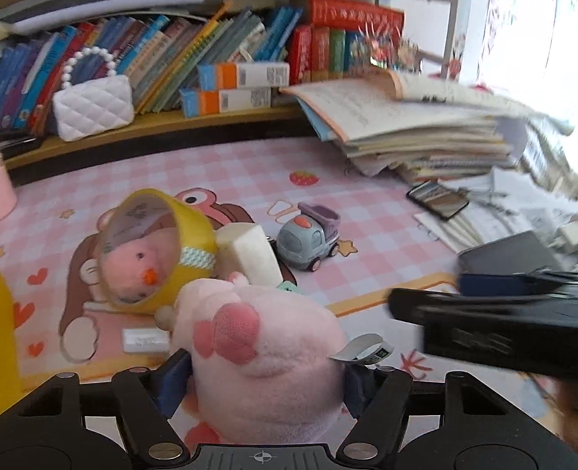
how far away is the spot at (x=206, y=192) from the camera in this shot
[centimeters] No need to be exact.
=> Looks like 39 cm.
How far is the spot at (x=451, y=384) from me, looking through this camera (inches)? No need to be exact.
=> 3 in.
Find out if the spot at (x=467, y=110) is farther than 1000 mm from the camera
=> no
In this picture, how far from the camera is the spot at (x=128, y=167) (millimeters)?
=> 440 mm or so.
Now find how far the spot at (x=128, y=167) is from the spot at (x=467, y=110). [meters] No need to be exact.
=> It comes to 0.49 m.
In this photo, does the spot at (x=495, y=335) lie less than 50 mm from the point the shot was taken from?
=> no
